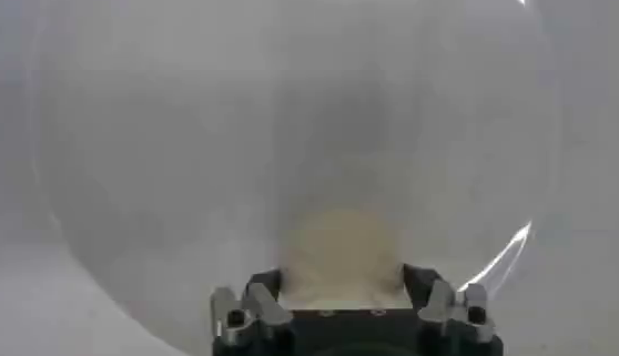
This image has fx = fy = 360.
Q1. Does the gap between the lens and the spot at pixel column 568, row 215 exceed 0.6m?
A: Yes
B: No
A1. B

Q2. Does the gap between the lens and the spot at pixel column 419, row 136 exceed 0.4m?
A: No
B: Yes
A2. A

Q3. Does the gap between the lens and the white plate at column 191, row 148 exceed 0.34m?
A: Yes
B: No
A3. B

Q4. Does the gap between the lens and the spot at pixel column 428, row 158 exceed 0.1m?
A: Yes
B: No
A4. A

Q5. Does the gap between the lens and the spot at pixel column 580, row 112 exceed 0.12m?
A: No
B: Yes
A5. B

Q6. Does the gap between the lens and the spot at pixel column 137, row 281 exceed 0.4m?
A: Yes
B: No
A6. B

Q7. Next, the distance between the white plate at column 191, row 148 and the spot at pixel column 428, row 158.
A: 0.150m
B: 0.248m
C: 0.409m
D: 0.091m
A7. A

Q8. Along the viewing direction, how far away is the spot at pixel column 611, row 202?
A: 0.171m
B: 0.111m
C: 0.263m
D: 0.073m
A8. C

